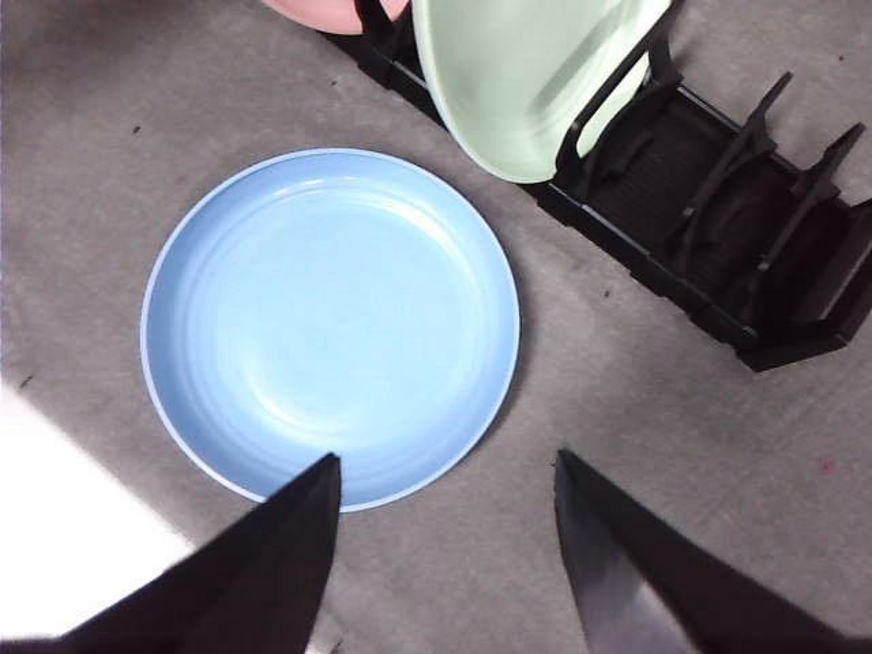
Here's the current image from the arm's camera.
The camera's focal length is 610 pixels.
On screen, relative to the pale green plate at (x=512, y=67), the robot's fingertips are lower.
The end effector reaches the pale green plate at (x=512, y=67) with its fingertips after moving 3.6 centimetres to the right, 8.2 centimetres up and 26.1 centimetres forward.
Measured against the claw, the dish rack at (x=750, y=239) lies right.
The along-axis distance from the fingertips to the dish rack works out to 26.2 centimetres.
